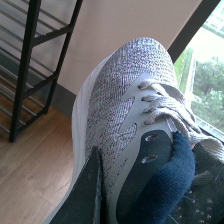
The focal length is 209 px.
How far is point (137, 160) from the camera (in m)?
0.077
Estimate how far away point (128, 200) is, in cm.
6.6
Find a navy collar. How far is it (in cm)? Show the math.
Location: (165, 187)
Edge pixels: (149, 180), (180, 199)
Size in the image = √((180 − 149)² + (199 − 180)²) = 36 px
Actual size ≈ 1.0 cm
Distance = focal length × actual size ÷ size in the image = 209 × 1.0 ÷ 36 = 5.8 cm
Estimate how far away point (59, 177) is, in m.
0.718
